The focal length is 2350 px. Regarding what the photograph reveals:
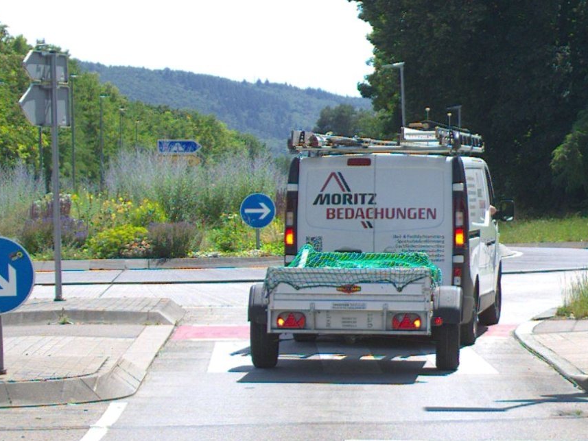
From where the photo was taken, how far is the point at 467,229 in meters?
22.5

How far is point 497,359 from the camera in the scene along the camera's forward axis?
21930mm

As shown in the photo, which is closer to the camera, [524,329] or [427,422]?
[427,422]

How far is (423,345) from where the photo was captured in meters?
20.0

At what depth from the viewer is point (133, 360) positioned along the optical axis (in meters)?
21.4

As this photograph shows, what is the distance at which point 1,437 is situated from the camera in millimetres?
15344

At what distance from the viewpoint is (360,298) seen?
19.2 metres

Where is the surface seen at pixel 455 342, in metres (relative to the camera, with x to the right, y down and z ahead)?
(1.37, 1.02, 19.83)

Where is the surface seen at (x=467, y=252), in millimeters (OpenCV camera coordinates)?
(1665, 300, 22491)

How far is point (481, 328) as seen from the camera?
900 inches

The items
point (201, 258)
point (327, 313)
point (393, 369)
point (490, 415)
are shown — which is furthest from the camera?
point (201, 258)

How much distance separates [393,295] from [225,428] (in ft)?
12.1

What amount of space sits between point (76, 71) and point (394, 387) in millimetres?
10718

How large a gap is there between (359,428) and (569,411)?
202cm

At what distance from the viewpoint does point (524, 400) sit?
18.0m

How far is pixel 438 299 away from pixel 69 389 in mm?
3307

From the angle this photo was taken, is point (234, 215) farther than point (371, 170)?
Yes

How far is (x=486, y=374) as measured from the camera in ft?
66.5

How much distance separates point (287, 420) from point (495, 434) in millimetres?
1644

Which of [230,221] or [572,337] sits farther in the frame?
[230,221]

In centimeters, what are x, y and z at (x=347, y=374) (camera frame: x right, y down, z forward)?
(46, 131, 2018)

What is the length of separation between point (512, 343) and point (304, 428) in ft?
26.5

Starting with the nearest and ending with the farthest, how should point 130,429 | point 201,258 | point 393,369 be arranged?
point 130,429 → point 393,369 → point 201,258
